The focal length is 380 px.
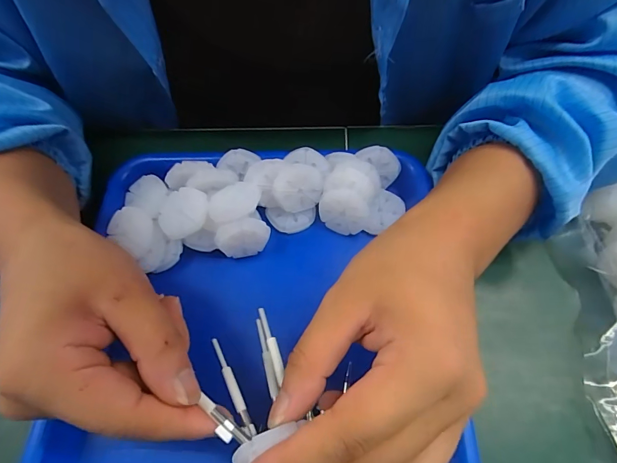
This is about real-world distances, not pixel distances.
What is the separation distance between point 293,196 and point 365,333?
134 millimetres

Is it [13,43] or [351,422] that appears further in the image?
[13,43]

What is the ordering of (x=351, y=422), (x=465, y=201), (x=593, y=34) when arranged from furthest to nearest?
(x=593, y=34), (x=465, y=201), (x=351, y=422)

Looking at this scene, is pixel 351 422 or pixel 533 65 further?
pixel 533 65

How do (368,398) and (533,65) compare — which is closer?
(368,398)

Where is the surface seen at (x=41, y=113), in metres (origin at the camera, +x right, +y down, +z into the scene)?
(-0.187, -0.083, 0.269)

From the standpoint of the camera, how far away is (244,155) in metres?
0.296

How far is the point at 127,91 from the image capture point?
0.321 m

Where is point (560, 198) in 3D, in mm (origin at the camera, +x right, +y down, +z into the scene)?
(150, -19, 228)

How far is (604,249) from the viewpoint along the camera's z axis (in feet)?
0.870

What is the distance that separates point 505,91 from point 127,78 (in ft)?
0.907

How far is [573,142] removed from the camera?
225 mm

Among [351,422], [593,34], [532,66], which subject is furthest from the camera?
[532,66]

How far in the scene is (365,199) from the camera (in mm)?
275

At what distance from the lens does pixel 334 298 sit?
0.601 ft

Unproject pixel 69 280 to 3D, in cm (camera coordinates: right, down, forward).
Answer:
(-11.0, 2.2, 17.7)

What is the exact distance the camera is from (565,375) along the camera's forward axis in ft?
0.803

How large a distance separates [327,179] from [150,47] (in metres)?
0.155

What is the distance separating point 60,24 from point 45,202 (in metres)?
0.125

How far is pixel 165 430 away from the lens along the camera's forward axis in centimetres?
16.6

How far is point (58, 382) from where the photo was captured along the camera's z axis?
15.0 cm

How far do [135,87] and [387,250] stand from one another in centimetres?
25.3

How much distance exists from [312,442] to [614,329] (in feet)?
0.701
